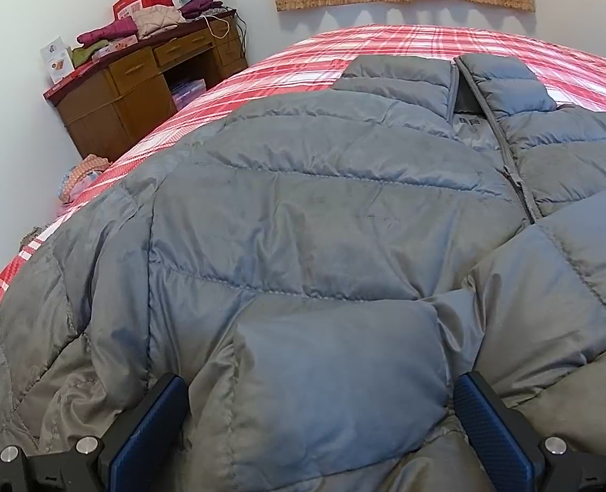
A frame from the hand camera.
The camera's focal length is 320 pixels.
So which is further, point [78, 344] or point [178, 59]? It's point [178, 59].
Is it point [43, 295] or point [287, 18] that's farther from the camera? That's point [287, 18].
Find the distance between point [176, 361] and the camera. Close to 103 mm.
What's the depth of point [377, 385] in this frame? Roughly 72 mm from the viewpoint.
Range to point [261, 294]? About 110 mm from the camera.
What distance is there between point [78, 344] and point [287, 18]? Looks like 2171 mm.
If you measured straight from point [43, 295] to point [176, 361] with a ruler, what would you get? Close to 92 mm.
